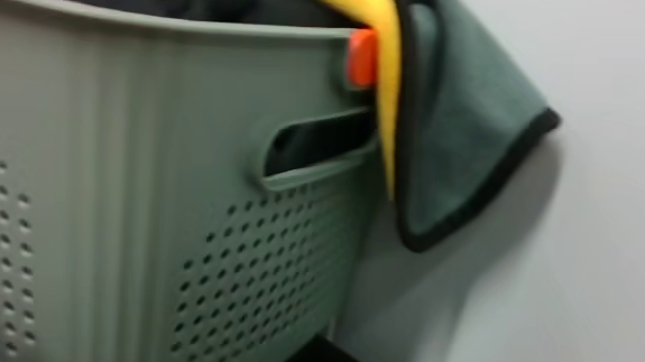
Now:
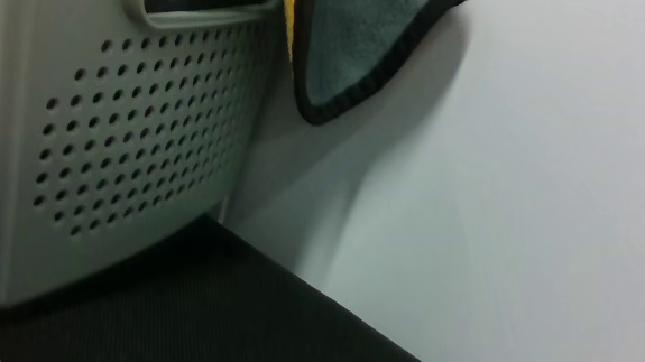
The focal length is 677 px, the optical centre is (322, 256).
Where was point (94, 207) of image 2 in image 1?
[222, 346]
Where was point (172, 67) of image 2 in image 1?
[286, 217]
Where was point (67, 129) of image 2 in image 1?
[200, 283]
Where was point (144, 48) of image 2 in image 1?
[262, 206]
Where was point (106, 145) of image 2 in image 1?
[231, 291]
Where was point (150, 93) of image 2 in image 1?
[268, 242]
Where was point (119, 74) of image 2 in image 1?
[242, 231]
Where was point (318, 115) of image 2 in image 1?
[419, 243]
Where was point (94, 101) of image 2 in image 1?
[222, 257]
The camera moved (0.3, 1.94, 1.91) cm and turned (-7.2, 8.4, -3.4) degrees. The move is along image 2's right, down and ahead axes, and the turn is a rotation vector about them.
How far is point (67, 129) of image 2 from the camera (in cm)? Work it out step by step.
In image 1: (200, 283)
Lens distortion: small
With the camera's turn undone = (200, 283) rotated by (7.2, -8.4, 3.4) degrees = (94, 186)
Parallax in y = 186 − 129 = 57 px
Pixels from centre = 186 − 256 = -70 px
Depth = (focal length × move down − pixels from centre × move ahead) / parallax = (677 × 1.94 − (-70) × 1.91) / 57 = (1313.38 − (-133.7)) / 57 = 1447.08 / 57 = 25.4 cm
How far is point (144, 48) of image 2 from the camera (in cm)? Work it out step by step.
In image 1: (262, 206)
Lens distortion: small
With the camera's turn undone = (262, 206) rotated by (7.2, -8.4, 3.4) degrees = (164, 110)
Parallax in y = 110 − 48 = 62 px
Pixels from centre = 110 − 256 = -146 px
Depth = (focal length × move down − pixels from centre × move ahead) / parallax = (677 × 1.94 − (-146) × 1.91) / 62 = (1313.38 − (-278.86)) / 62 = 1592.24 / 62 = 25.7 cm
